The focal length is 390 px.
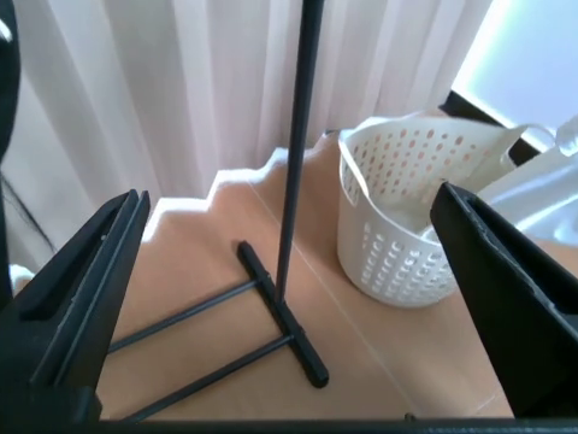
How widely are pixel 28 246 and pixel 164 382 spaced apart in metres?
0.426

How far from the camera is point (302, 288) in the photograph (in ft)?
3.330

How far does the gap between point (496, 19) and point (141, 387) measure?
1425 millimetres

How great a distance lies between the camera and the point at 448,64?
53.70 inches

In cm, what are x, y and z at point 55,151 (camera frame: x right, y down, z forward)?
(-49.1, -13.9, 79.1)

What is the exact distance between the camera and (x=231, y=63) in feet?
3.031

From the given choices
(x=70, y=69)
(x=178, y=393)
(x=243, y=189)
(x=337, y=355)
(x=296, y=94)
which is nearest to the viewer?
(x=296, y=94)

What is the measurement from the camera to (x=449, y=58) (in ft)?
4.401

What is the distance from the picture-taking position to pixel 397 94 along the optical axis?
136.3 cm

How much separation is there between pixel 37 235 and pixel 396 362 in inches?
33.95

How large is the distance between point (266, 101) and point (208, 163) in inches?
9.10

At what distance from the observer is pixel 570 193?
21.19 inches

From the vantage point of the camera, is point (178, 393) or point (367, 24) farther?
point (367, 24)

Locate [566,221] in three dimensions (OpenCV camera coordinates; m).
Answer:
(0.396, 0.006, 0.592)

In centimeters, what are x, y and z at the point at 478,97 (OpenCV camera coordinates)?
(64.4, -41.0, 139.2)

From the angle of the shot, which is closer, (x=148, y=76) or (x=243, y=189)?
(x=148, y=76)

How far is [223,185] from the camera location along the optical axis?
1214 mm

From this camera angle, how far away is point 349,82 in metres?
1.195

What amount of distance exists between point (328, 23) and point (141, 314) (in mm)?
834

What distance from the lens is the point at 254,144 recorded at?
1.123 meters

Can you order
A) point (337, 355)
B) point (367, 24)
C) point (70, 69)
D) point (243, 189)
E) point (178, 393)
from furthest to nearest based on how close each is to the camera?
1. point (243, 189)
2. point (367, 24)
3. point (337, 355)
4. point (178, 393)
5. point (70, 69)

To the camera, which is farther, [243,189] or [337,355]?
[243,189]

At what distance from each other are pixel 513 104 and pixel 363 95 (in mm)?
481
